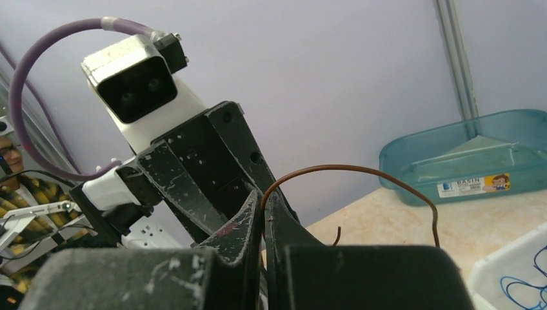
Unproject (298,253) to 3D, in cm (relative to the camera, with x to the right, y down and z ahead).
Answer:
(0.3, 1.2, 3.3)

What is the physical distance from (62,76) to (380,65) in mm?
775

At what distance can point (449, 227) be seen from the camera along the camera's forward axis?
1.870 ft

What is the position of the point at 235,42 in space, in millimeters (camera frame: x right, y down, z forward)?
(-91, -274, 670)

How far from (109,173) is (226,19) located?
43.9 centimetres

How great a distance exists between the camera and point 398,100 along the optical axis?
0.778 m

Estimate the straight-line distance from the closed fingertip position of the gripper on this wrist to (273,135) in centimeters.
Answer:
60.6

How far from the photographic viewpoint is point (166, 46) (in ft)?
0.544

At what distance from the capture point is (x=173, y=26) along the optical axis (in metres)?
0.639

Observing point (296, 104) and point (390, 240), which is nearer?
point (390, 240)

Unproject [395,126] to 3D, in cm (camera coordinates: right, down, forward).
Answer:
(34.9, -8.8, 79.8)

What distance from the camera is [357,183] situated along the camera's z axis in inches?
32.69

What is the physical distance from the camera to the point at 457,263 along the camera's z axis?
49.8 centimetres

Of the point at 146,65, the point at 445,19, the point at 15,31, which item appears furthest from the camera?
the point at 445,19

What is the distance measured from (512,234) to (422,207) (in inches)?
6.92

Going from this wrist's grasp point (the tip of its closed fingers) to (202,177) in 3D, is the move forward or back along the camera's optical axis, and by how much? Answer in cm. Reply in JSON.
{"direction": "forward", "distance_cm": 3.6}

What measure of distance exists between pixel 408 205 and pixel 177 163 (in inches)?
25.52

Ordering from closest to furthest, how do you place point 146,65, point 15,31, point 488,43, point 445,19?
point 146,65 → point 15,31 → point 488,43 → point 445,19

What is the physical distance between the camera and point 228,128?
0.183 m

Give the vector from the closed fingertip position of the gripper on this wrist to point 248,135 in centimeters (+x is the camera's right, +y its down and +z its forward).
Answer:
(-1.3, -3.5, 3.6)

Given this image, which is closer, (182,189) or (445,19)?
(182,189)

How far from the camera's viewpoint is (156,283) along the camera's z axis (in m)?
0.030

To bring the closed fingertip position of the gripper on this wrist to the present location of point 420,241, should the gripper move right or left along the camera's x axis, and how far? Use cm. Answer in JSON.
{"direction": "right", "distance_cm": 30.8}

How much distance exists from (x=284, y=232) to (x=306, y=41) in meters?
0.686

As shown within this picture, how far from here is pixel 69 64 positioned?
0.621 metres

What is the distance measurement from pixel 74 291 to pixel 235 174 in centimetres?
16.3

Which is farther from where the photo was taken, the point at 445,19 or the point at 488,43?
the point at 445,19
